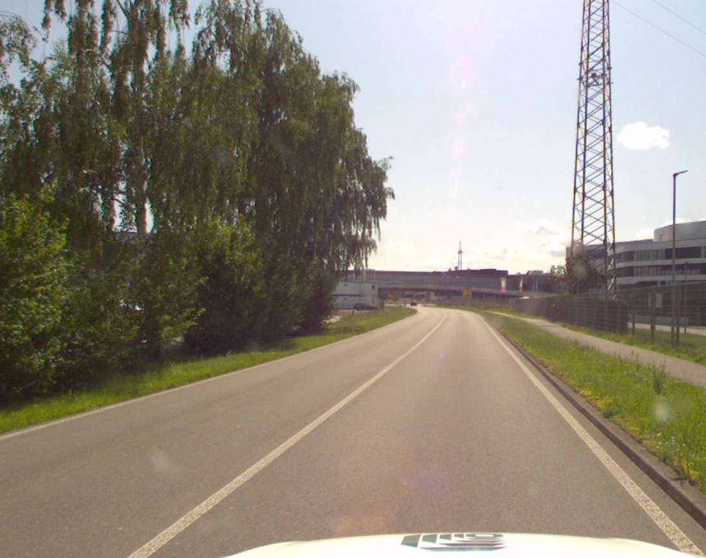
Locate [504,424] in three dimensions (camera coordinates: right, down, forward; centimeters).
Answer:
(189, 175, 737)

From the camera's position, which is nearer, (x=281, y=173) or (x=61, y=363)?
(x=61, y=363)

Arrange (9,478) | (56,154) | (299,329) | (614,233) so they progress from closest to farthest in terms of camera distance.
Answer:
(9,478) < (56,154) < (299,329) < (614,233)

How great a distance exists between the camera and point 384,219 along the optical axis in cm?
4201

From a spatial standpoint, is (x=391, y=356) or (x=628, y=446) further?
(x=391, y=356)

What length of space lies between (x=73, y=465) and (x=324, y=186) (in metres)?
25.2

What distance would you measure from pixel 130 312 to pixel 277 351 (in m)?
5.24

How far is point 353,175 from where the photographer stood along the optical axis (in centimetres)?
3763

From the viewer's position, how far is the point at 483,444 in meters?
6.40

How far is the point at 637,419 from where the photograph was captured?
662cm

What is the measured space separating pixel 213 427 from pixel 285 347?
13331 mm

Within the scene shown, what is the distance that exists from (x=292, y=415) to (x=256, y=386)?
11.7 feet

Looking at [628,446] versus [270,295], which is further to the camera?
[270,295]

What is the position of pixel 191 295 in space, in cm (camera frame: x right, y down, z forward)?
(-480, 51, 2013)

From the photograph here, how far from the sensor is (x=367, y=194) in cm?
3851

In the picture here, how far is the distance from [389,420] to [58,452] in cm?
365

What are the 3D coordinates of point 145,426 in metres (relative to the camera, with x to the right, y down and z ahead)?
(-2.52, 1.83, 8.22)

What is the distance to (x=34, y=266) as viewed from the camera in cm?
1044

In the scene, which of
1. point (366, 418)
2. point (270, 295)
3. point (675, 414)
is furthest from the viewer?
point (270, 295)

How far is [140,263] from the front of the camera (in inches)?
633

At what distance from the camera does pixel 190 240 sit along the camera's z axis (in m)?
18.1

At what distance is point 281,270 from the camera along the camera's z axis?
24641 millimetres

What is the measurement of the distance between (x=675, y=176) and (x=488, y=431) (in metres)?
23.1
